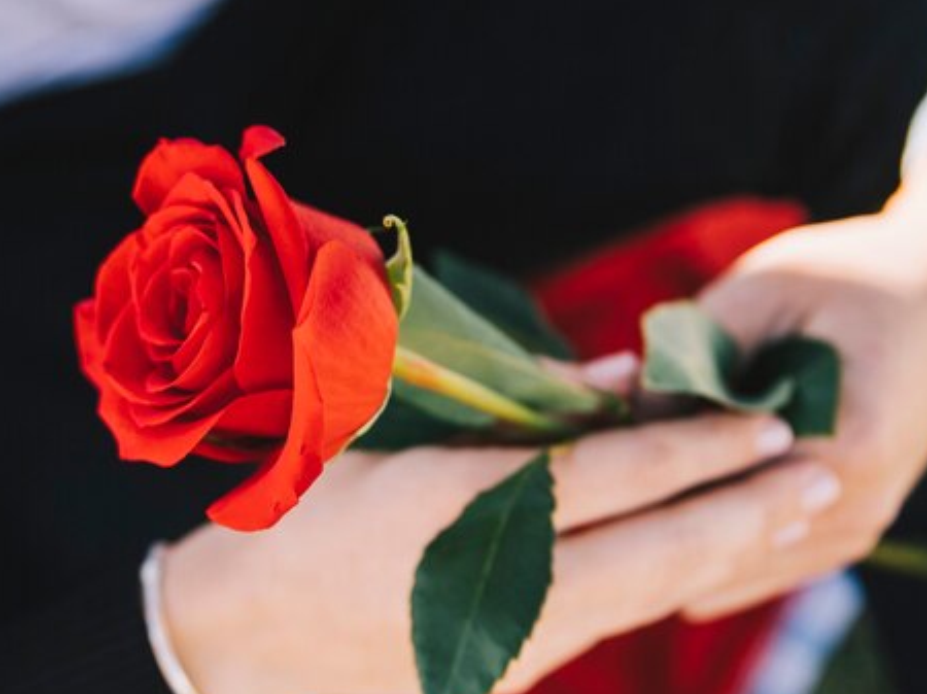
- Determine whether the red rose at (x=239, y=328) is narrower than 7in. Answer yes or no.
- Yes
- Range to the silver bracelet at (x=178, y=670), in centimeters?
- 60.5cm
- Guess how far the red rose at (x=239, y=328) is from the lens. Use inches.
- 17.4in
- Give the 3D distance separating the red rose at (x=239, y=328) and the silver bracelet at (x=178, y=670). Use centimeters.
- 18.8cm
